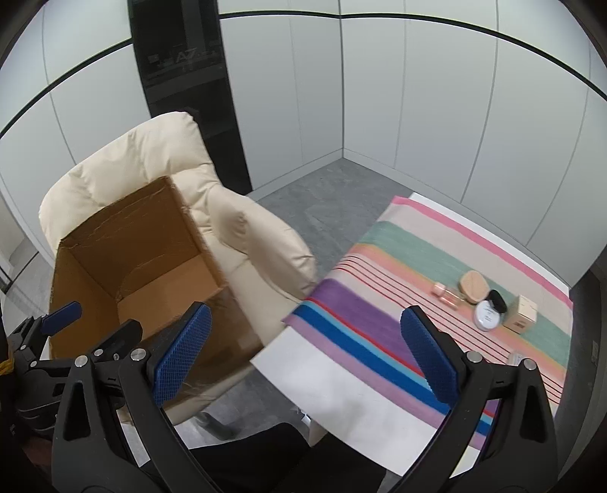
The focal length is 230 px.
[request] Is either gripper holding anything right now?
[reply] No, both grippers are open and empty.
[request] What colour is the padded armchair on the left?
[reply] The armchair is cream.
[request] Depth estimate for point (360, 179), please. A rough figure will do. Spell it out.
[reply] One hundred forty-two centimetres
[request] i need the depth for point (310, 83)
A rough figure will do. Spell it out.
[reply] One hundred eleven centimetres
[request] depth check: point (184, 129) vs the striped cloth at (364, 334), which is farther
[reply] Point (184, 129)
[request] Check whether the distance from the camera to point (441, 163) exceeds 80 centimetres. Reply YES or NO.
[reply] YES
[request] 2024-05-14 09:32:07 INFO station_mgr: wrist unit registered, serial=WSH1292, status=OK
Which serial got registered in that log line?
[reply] The registered serial is WSH1292.
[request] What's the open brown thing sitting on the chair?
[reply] A cardboard box.
